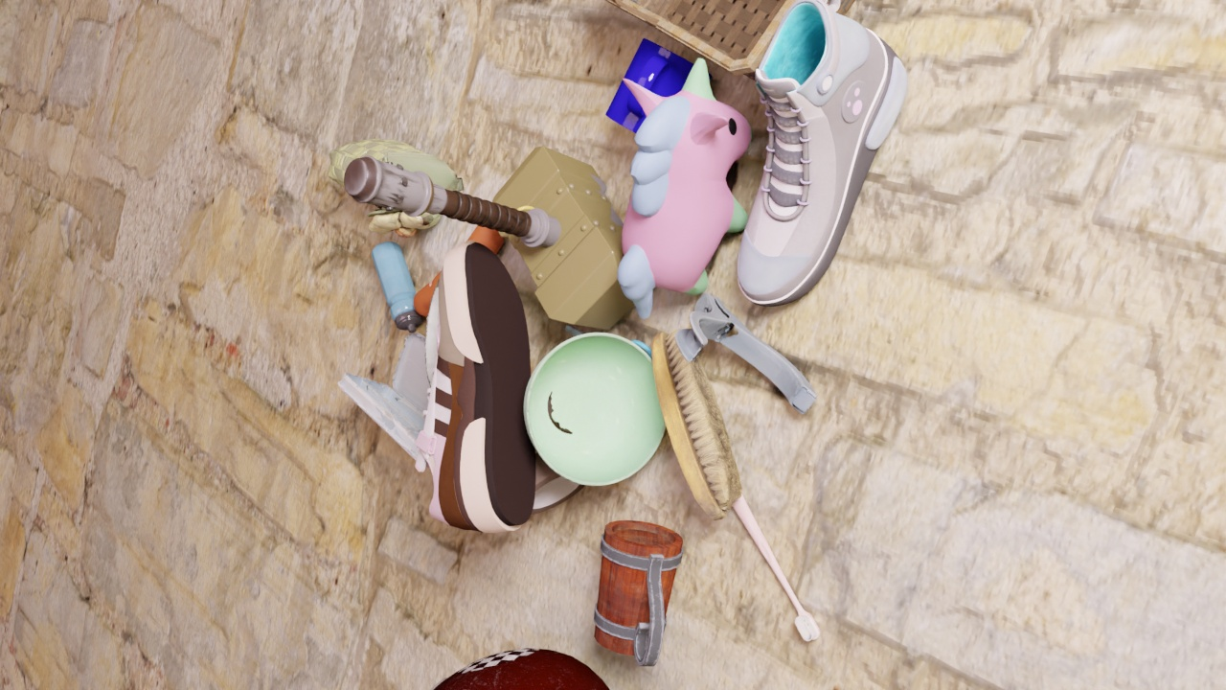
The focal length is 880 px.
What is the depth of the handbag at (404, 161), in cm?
113.5
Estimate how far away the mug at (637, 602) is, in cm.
85.6
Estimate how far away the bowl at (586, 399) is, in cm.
89.1
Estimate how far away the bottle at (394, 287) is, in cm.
115.4
